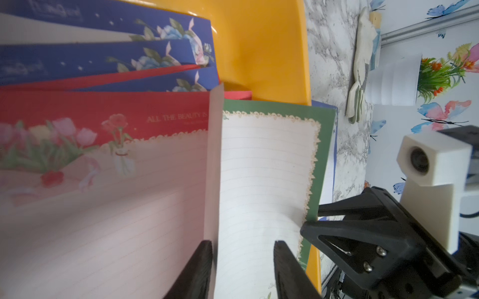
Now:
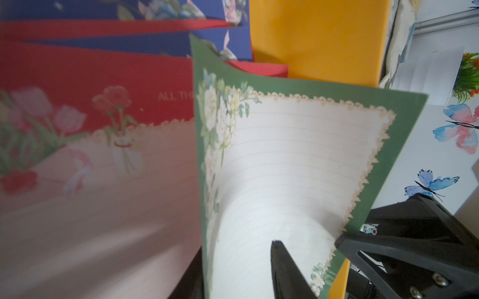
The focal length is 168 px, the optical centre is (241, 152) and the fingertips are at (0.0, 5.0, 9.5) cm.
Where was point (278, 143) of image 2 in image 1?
[245, 151]
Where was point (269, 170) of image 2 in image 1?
[239, 173]
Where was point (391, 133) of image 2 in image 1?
[320, 138]
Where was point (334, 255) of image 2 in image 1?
[302, 246]
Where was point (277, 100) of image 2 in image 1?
[241, 116]
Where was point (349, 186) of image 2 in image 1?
[303, 182]
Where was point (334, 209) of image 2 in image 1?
[296, 203]
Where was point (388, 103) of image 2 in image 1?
[315, 116]
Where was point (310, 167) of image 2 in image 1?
[272, 169]
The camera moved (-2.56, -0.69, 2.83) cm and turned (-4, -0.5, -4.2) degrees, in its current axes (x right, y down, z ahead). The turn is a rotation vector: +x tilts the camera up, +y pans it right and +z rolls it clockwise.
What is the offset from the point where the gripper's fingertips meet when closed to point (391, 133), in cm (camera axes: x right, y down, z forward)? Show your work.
Same point in image 1: (320, 138)
Lens distortion: small
Without the rotation = (320, 138) rotated by (4, 0.5, 4.2) degrees = (324, 132)
Parallax in x = 324 - 391 = -67 px
Pixels from centre = 324 - 241 = 83 px
Depth = (focal length · move right - pixels from centre · move ahead) / parallax = (168 · (-2.56) - 83 · 2.83) / (-67) = (-430.08 - 234.89) / (-67) = -664.97 / (-67) = 9.9 cm
Right of the camera = (x - centre x) · depth / focal length = (391 - 241) · 9.9 / 168 = 8.8 cm
Down from the camera = (y - centre y) · depth / focal length = (133 - 152) · 9.9 / 168 = -1.1 cm
From the fingertips = (right, down, depth) - fingertips = (8.8, -1.1, 9.9) - (0.0, 5.0, 9.5) = (8.8, -6.1, 0.4) cm
If I closed now, would that point be between the fingertips? no
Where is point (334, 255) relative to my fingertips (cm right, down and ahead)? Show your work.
Same point in image 1: (302, 246)
Lens distortion: small
Without the rotation = (302, 246) rotated by (4, 0.5, 4.2) degrees = (295, 235)
Parallax in x = 295 - 334 = -39 px
Pixels from centre = 295 - 241 = 54 px
Depth = (focal length · move right - pixels from centre · move ahead) / parallax = (168 · (-2.56) - 54 · 2.83) / (-39) = (-430.08 - 152.82) / (-39) = -582.9 / (-39) = 14.9 cm
Right of the camera ≈ 8.3 cm
Down from the camera ≈ 8.6 cm
From the fingertips = (right, down, depth) - fingertips = (8.3, 8.6, 14.9) - (0.0, 5.0, 9.5) = (8.3, 3.6, 5.4) cm
If I closed now, would that point be between the fingertips? no
